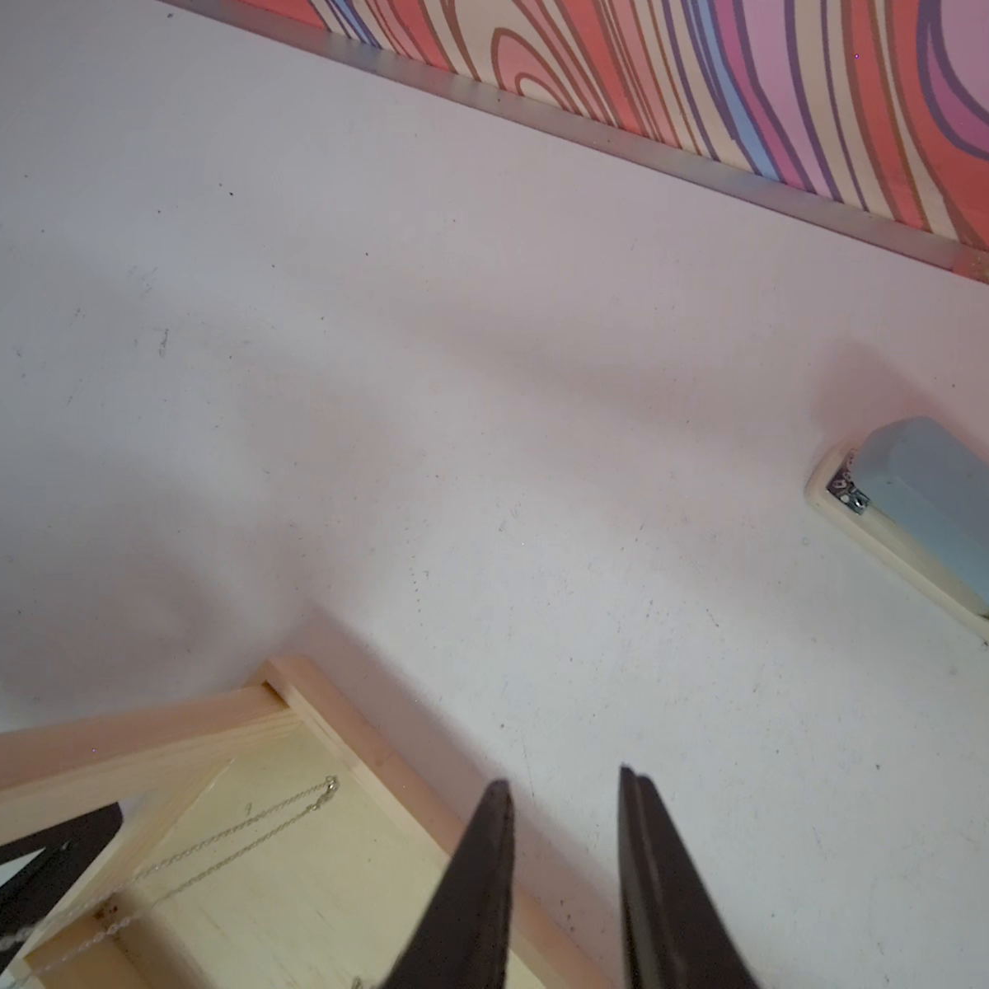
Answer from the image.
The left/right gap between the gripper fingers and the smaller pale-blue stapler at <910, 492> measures one hundred forty-five millimetres right.
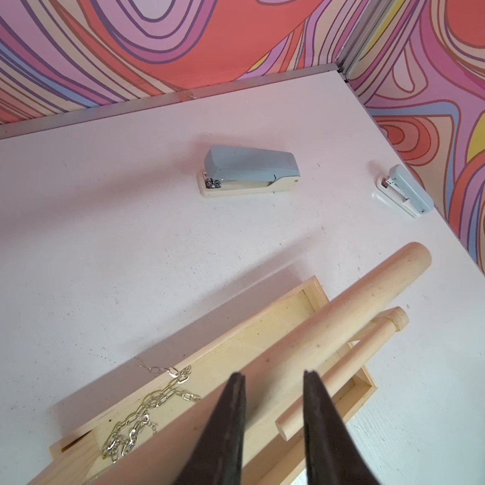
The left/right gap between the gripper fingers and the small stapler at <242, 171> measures forty millimetres left.
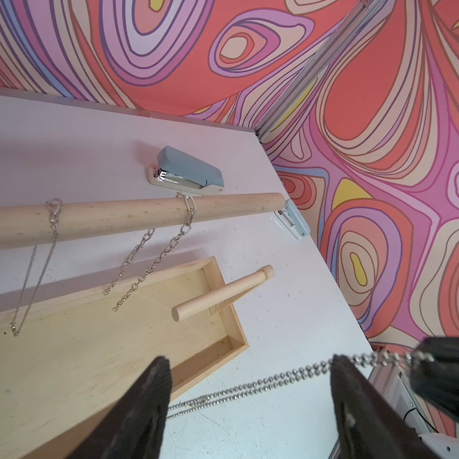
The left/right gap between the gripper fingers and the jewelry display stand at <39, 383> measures two hundred seventeen millimetres left.
